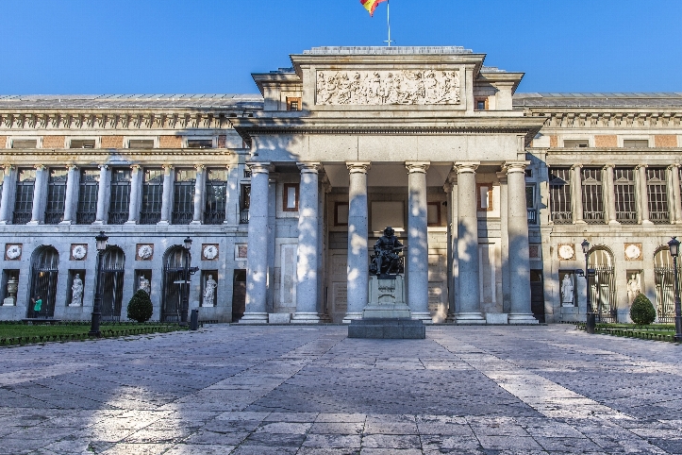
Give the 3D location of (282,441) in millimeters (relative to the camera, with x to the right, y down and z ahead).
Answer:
(-505, 1870, 5455)

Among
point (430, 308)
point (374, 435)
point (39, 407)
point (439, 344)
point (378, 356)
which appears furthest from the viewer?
point (430, 308)

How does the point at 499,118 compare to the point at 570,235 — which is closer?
the point at 499,118

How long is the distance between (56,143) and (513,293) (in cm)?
3462

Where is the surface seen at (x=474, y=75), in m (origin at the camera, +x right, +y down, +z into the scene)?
(8.15, -9.27, 36.34)

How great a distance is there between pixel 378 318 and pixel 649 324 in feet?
66.3

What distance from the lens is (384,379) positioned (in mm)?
9660

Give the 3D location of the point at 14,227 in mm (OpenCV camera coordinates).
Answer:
(-23485, -22, 45442)

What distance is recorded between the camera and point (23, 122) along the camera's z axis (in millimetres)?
46418

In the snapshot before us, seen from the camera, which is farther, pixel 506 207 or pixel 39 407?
pixel 506 207

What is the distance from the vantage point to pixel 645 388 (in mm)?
8821

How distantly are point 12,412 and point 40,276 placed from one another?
140 ft

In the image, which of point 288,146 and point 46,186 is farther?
point 46,186

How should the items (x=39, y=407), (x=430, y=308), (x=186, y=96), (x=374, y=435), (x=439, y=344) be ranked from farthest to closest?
1. (x=186, y=96)
2. (x=430, y=308)
3. (x=439, y=344)
4. (x=39, y=407)
5. (x=374, y=435)

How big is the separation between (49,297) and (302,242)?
70.9 feet

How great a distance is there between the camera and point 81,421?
21.0 ft

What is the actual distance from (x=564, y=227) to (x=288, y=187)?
64.6 ft

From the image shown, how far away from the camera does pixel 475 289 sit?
112 feet

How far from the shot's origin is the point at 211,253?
1730 inches

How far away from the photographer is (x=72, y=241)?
44.9m

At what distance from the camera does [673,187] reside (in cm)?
4204

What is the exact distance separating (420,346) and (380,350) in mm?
1965

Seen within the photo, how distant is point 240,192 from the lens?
44.4 m
